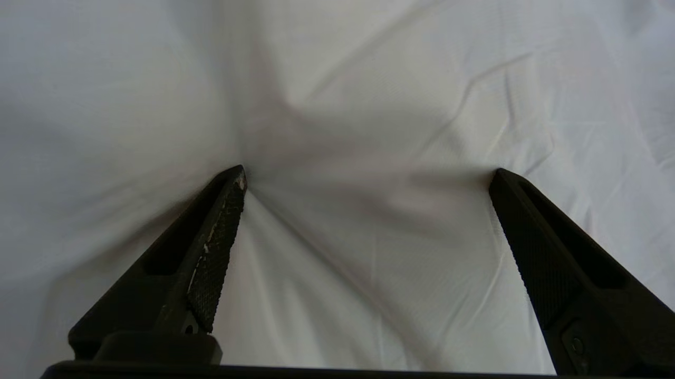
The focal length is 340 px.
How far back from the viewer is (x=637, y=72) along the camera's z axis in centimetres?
19.0

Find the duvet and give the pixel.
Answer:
(369, 79)

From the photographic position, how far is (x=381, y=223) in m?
0.139
